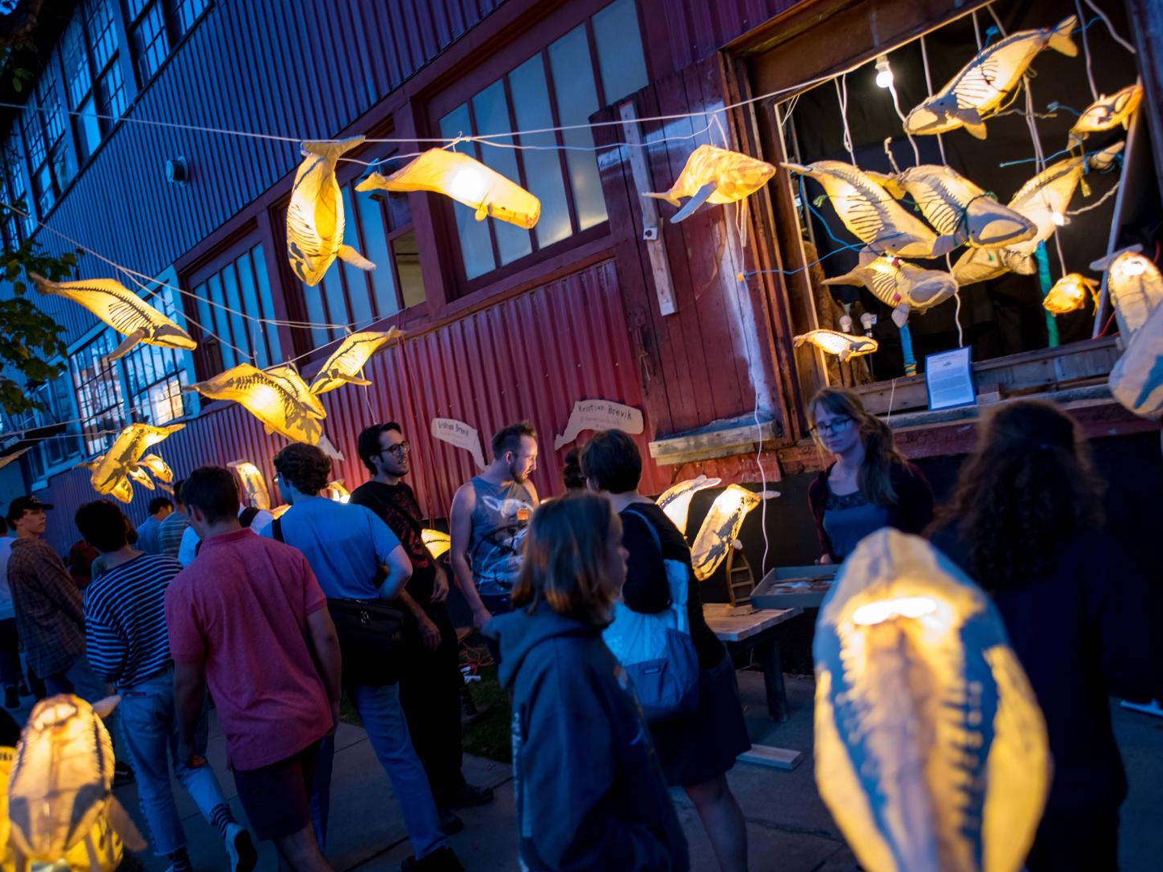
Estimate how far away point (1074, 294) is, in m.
3.873
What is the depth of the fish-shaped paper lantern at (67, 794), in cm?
110.2
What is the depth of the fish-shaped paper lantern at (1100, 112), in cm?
345.5
